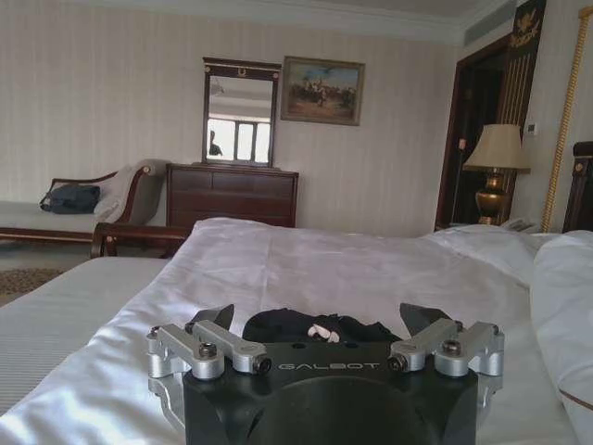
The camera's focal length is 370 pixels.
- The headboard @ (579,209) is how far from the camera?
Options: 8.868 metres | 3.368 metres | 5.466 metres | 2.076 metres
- 2.076 metres
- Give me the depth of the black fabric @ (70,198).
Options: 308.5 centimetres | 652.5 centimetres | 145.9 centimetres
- 308.5 centimetres
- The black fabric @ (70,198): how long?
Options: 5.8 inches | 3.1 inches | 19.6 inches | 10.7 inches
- 19.6 inches
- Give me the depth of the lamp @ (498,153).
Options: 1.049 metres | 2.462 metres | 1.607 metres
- 2.462 metres
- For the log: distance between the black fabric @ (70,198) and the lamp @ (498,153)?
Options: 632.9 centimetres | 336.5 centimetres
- 336.5 centimetres
